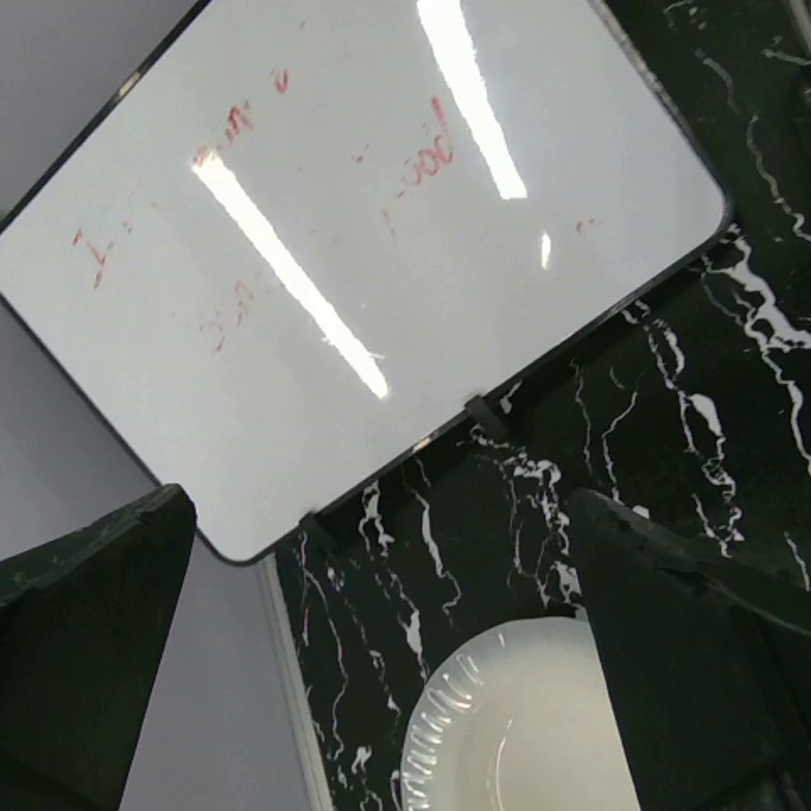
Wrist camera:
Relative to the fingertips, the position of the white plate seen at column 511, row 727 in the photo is lower.
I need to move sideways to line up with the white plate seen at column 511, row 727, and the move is 8 cm to the right.
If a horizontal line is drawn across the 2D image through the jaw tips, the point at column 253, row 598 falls below it.
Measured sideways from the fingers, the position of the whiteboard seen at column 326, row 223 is 4 cm to the left.
